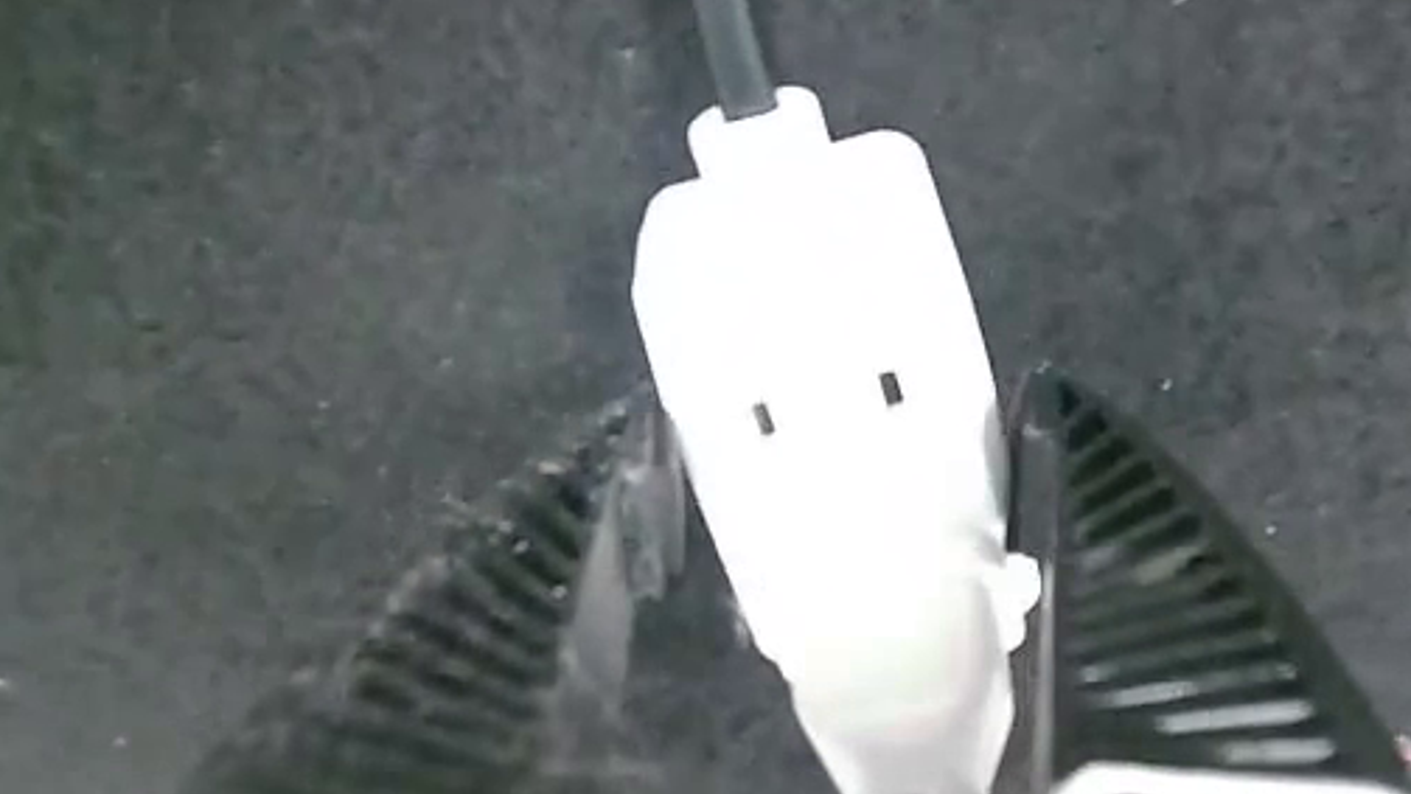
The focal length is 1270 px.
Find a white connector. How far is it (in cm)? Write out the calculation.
Position in the image: (820, 363)
Endpoints: (726, 565), (1003, 484)
Apparent size = sqrt((1003 - 726)^2 + (565 - 484)^2) = 289 px
Physical size: about 2.7 cm
Distance from the camera = focal length * physical size / apparent size = 1270 * 2.7 / 289 = 11.9 cm
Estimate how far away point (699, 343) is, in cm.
11.6
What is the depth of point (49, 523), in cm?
13.9
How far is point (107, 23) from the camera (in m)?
0.115
